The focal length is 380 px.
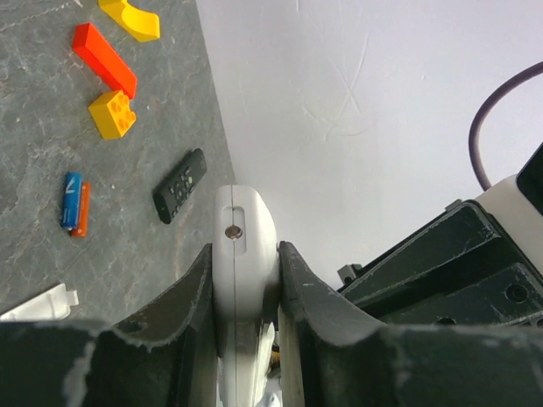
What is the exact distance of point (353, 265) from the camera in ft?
0.82

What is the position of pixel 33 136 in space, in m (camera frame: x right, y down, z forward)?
(-0.163, -0.046, 0.251)

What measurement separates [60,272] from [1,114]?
11.4 cm

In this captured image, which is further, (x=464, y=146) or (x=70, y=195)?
(x=464, y=146)

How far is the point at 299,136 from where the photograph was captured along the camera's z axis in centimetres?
74.1

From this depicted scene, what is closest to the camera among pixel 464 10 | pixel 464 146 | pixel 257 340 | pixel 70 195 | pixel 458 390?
pixel 458 390

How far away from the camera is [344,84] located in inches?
27.07

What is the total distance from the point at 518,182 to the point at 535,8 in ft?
1.90

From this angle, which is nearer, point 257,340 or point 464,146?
point 257,340

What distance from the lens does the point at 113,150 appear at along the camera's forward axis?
34.4cm

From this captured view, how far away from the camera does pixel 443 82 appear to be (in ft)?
2.19

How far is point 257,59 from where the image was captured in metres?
0.68

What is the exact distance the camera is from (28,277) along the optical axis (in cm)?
23.6

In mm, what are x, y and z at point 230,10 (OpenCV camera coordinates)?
(-71, -336, 649)

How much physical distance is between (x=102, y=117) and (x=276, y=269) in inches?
10.50

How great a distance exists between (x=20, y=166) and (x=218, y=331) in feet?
0.68

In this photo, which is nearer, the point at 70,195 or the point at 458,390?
the point at 458,390

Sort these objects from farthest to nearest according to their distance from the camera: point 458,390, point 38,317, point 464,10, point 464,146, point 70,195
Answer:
point 464,146, point 464,10, point 70,195, point 38,317, point 458,390

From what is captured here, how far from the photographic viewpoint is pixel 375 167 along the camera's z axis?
754mm

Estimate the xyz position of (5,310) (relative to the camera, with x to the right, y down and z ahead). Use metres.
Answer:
(-0.159, 0.064, 0.218)

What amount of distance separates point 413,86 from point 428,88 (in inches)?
1.03

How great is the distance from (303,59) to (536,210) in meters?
0.56

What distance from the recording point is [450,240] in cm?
18.5
